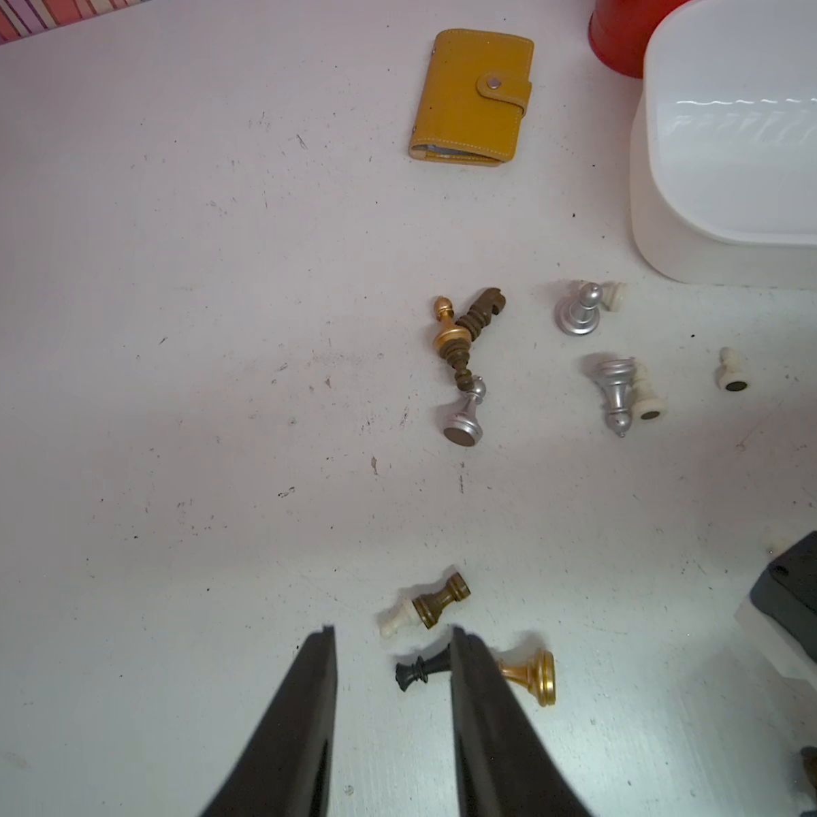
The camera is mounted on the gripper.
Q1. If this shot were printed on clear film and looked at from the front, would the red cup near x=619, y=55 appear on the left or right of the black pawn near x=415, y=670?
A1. Right.

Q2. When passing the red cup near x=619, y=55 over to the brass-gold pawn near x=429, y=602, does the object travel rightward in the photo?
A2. No.

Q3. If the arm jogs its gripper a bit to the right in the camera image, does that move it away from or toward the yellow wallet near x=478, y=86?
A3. Toward.

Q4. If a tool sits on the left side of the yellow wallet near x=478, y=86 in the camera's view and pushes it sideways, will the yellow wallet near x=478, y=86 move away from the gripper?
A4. Yes.

